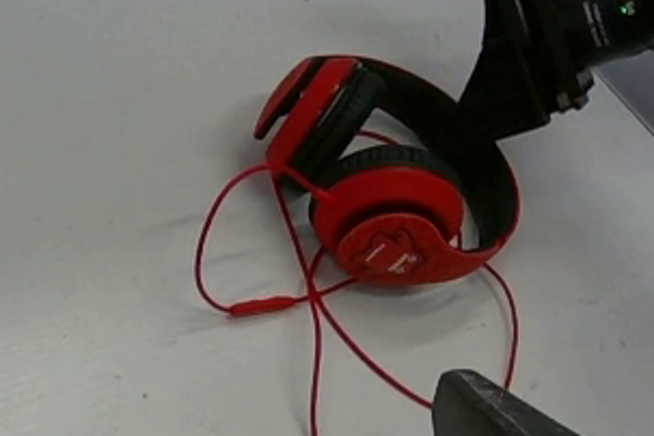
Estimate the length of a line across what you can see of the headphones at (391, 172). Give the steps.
Real size ≈ 16.1 cm
Edges: (301, 64), (472, 270)
Size in the image = √((472 - 301)² + (270 - 64)²) = 268 px
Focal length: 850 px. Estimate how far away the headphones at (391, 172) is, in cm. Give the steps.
Depth = focal length × real size / size in the image = 850 × 16.1 / 268 = 51.1 cm
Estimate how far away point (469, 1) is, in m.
0.780
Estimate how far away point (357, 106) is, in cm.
49.6
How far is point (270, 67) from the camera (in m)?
0.618
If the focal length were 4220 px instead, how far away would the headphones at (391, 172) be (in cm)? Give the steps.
Depth = focal length × real size / size in the image = 4220 × 16.1 / 268 = 253.5 cm
